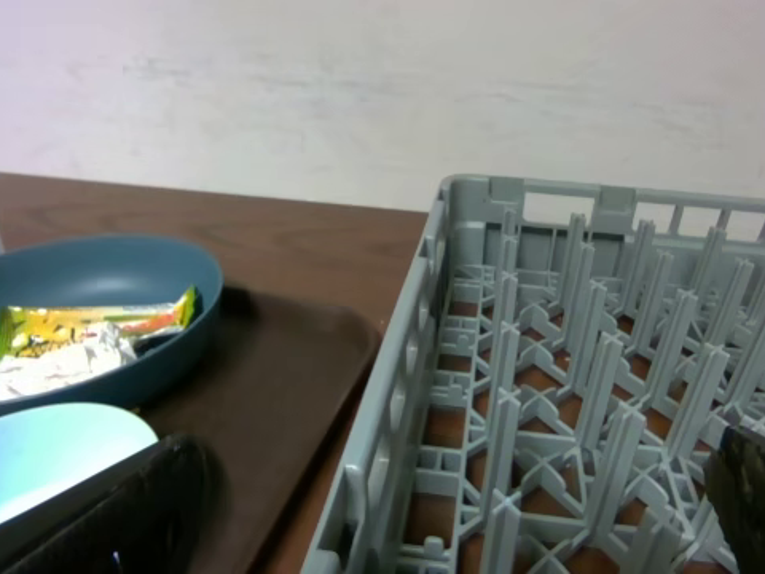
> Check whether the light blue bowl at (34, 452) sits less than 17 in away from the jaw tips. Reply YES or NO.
YES
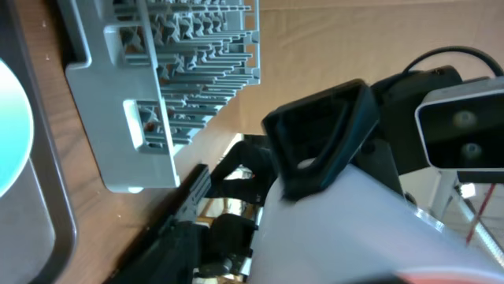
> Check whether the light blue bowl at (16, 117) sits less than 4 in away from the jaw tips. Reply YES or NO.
NO
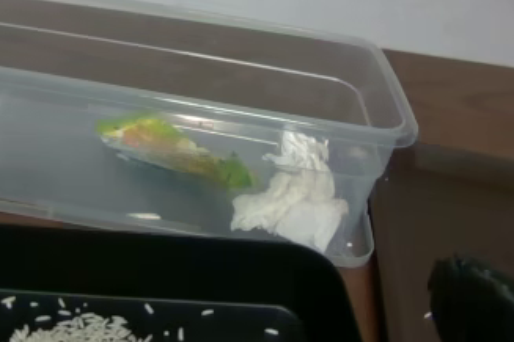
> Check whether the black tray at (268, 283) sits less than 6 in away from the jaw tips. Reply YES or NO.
NO
